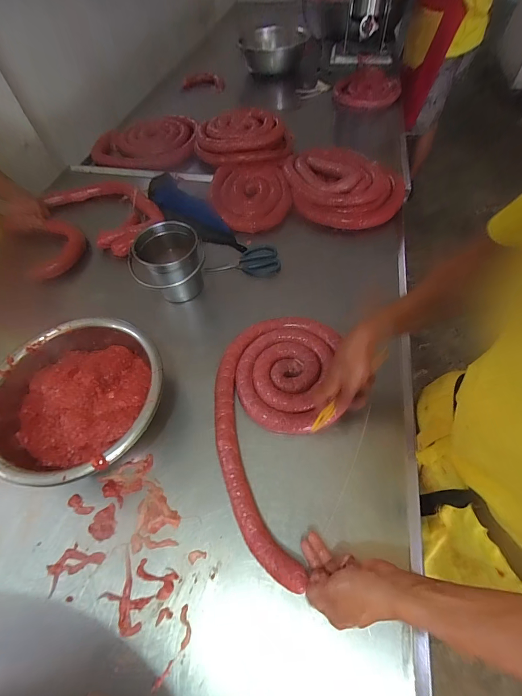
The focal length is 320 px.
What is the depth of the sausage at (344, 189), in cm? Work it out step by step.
Endpoints: (288, 184), (405, 195)
Actual size: about 33.9 cm
Size in the image = sqrt((405 - 288)^2 + (195 - 184)^2) = 118 px
Depth = focal length * actual size / size in the image = 320 * 33.9 / 118 = 91.9 cm
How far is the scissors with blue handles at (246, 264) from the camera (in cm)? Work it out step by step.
Endpoints: (205, 268), (281, 268)
Actual size: about 19.5 cm
Size in the image = 281 - 205 = 76 px
Depth = focal length * actual size / size in the image = 320 * 19.5 / 76 = 82.1 cm
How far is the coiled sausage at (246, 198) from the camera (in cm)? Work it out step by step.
Endpoints: (210, 198), (292, 198)
Actual size: about 24.3 cm
Size in the image = 292 - 210 = 82 px
Depth = focal length * actual size / size in the image = 320 * 24.3 / 82 = 94.8 cm
